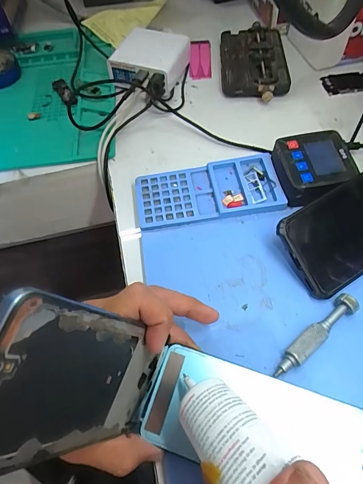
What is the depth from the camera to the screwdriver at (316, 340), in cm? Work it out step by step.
Edges: (273, 377), (353, 297)
True size across the view ≈ 9.2 cm
Size in the image = √((353 − 273)² + (377 − 297)²) = 113 px
Focal length ≈ 340 px
Distance from the camera = focal length × true size / size in the image = 340 × 9.2 / 113 = 27.7 cm
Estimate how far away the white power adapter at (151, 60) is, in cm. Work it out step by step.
Edges: (116, 48), (183, 72)
True size across the view ≈ 10.0 cm
Size in the image = √((183 − 116)² + (72 − 48)²) = 71 px
Distance from the camera = focal length × true size / size in the image = 340 × 10.0 / 71 = 47.9 cm
